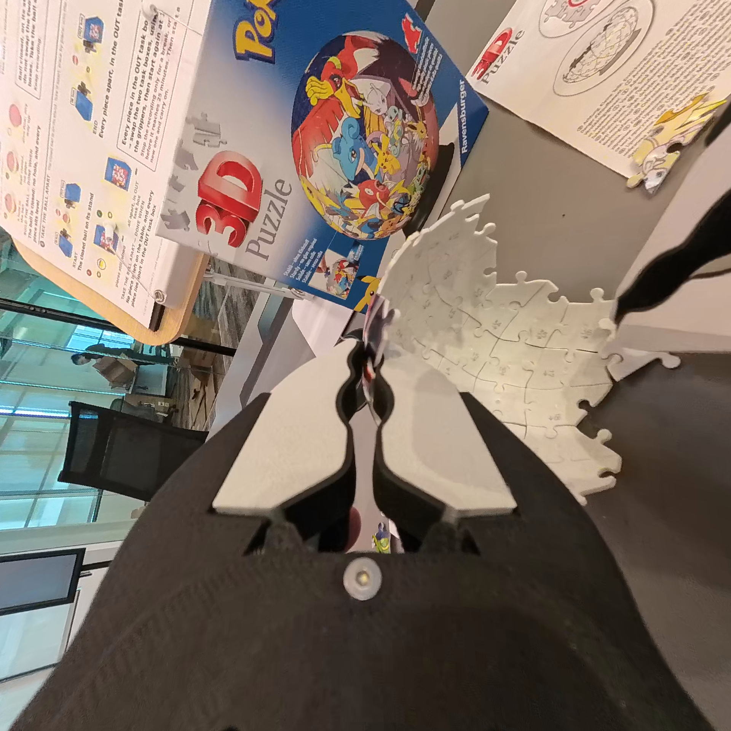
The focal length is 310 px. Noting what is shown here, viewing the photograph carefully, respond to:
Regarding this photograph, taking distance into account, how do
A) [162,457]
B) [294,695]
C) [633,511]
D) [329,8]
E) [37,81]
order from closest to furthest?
[294,695] → [633,511] → [329,8] → [37,81] → [162,457]

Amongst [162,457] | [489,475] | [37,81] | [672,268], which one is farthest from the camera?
[162,457]

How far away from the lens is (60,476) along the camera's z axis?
115.1cm

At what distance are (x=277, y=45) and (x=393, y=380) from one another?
0.672 feet

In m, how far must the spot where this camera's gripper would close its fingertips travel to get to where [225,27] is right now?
0.179

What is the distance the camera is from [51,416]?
15.615ft

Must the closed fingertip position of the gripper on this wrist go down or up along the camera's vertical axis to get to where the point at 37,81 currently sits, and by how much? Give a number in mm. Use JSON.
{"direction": "up", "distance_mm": 246}

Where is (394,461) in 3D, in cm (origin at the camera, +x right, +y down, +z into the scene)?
(0.7, 2.3, 7.3)

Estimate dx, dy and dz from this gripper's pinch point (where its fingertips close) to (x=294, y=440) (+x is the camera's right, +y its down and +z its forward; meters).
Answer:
(-0.018, 0.029, -0.065)

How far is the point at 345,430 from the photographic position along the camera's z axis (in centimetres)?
8.0

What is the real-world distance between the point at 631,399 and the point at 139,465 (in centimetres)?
142.9

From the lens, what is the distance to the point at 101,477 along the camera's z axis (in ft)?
3.812

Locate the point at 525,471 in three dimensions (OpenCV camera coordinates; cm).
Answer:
(3.7, 2.4, 7.0)

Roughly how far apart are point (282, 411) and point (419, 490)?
0.043m

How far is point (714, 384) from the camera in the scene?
0.126m

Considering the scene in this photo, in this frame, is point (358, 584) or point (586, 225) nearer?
point (358, 584)

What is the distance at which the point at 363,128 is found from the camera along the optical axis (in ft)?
0.691

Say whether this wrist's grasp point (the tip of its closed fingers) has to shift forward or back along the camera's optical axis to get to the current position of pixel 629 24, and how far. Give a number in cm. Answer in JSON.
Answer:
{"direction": "forward", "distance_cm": 3.4}

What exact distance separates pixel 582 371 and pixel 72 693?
0.190 m

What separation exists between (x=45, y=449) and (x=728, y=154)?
6.576 metres

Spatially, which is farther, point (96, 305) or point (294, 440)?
point (96, 305)

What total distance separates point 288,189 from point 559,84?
0.194m

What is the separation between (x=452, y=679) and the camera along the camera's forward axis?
1.55 inches

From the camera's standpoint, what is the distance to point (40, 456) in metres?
4.368

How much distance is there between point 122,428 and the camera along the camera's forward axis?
1.038 metres

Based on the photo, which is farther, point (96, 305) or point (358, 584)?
point (96, 305)

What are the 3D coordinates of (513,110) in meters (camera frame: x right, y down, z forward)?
(0.111, -0.192, 0.230)
